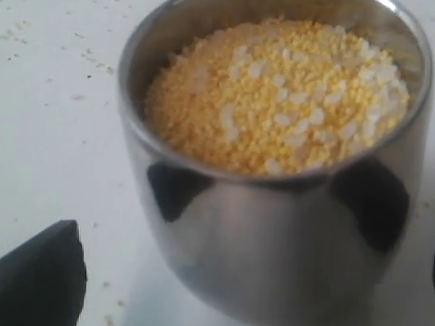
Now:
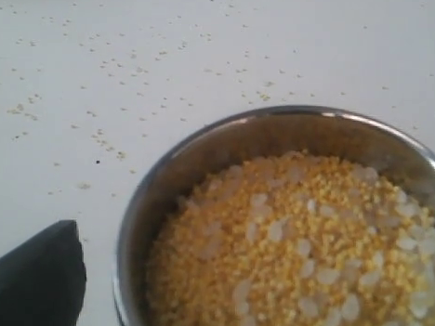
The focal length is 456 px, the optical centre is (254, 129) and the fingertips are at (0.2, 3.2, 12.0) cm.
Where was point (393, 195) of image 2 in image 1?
[358, 45]
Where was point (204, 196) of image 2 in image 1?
[191, 53]
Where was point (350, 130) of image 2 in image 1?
out of view
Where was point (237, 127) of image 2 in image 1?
out of view
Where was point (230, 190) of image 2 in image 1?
[214, 47]
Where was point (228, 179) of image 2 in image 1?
[212, 40]
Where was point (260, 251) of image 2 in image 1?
[242, 86]
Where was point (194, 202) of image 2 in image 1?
[183, 56]
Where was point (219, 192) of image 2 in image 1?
[205, 49]
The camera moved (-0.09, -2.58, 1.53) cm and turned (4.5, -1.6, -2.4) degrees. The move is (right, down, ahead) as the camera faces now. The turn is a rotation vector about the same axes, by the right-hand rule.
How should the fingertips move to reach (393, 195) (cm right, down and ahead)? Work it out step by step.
Same point in image 1: (358, 45)
Lens distortion: small
Without the rotation = (358, 45) rotated by (-4.5, 1.6, 2.4) degrees = (373, 86)
Shift in y = 86 − 195 = -109 px
Pixels from centre = 86 − 129 = -43 px
Depth = (focal length × move down − pixels from centre × move ahead) / shift = (456 × (-2.58) − (-43) × 1.53) / (-109) = (-1176.48 − (-65.79)) / (-109) = -1110.69 / (-109) = 10.2 cm
Right of the camera = (x − centre x) × depth / focal length = (393 − 254) × 10.2 / 456 = 3.1 cm
Down from the camera = (y − centre y) × depth / focal length = (195 − 129) × 10.2 / 456 = 1.5 cm
Offset = (right, down, depth) − fingertips = (3.1, 1.5, 10.2) − (0.2, 3.2, 12.0) = (2.9, -1.7, -1.8) cm
Between the fingers? no
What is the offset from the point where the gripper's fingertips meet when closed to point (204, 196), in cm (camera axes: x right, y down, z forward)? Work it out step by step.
Same point in image 1: (191, 53)
Lens distortion: small
Without the rotation = (191, 53) rotated by (-4.5, 1.6, 2.4) degrees = (207, 87)
Shift in y = 87 − 196 = -109 px
Pixels from centre = 87 − 129 = -42 px
Depth = (focal length × move down − pixels from centre × move ahead) / shift = (456 × (-2.58) − (-42) × 1.53) / (-109) = (-1176.48 − (-64.26)) / (-109) = -1112.22 / (-109) = 10.2 cm
Right of the camera = (x − centre x) × depth / focal length = (204 − 254) × 10.2 / 456 = -1.1 cm
Down from the camera = (y − centre y) × depth / focal length = (196 − 129) × 10.2 / 456 = 1.5 cm
Offset = (right, down, depth) − fingertips = (-1.1, 1.5, 10.2) − (0.2, 3.2, 12.0) = (-1.3, -1.7, -1.8) cm
Between the fingers? no
